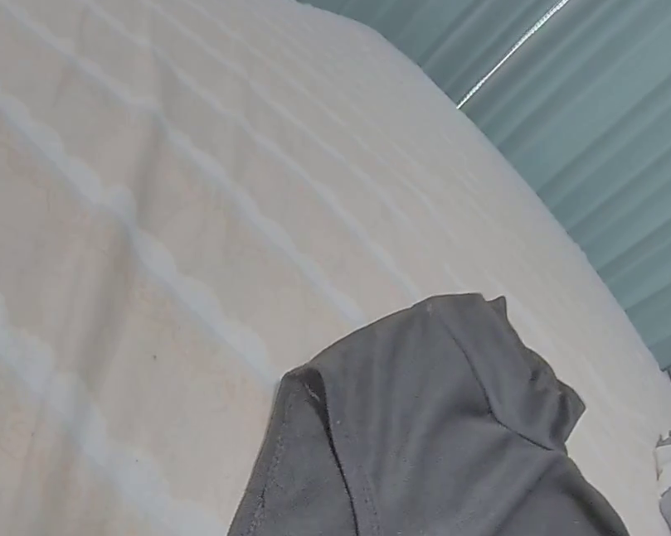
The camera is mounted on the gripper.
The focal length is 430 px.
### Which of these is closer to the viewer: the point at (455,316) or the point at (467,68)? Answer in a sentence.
Between the point at (455,316) and the point at (467,68), the lens is nearest to the point at (455,316).

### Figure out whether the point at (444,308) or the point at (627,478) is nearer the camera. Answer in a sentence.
Of the point at (444,308) and the point at (627,478), the one nearer the lens is the point at (444,308).

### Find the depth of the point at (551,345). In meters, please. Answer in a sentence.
From the viewpoint of this photo, the point at (551,345) is 0.460 m away.

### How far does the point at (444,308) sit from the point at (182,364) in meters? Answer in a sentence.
The segment joining the point at (182,364) and the point at (444,308) has a length of 0.200 m.

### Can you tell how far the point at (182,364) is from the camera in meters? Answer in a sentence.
The camera sees the point at (182,364) at a depth of 0.156 m.

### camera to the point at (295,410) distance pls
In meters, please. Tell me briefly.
The point at (295,410) sits 0.176 m from the camera.

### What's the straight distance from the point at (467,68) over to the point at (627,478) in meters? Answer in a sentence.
A string stretched from the point at (467,68) to the point at (627,478) would measure 1.408 m.

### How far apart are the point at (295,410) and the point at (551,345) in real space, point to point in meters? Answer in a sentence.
The point at (551,345) lies at a distance from the point at (295,410) of about 0.388 m.

